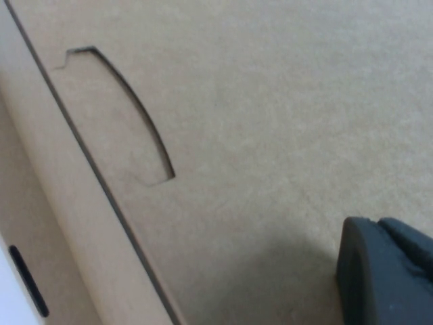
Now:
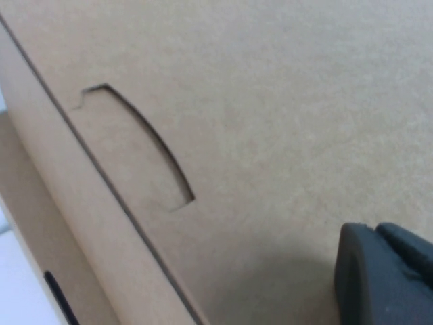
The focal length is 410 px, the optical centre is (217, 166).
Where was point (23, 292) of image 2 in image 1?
out of view
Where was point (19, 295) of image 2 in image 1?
out of view
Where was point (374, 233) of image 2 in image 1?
on the gripper
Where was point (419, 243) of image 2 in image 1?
on the gripper
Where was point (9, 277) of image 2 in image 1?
out of view
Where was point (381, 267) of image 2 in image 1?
on the gripper
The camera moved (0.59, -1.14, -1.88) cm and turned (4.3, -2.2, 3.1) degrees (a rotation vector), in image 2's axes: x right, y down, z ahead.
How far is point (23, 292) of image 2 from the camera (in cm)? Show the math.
In image 1: out of view, so can't triangulate
Depth: about 41.4 cm
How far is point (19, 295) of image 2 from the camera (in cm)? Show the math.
In image 1: out of view, so can't triangulate
Depth: about 41.2 cm
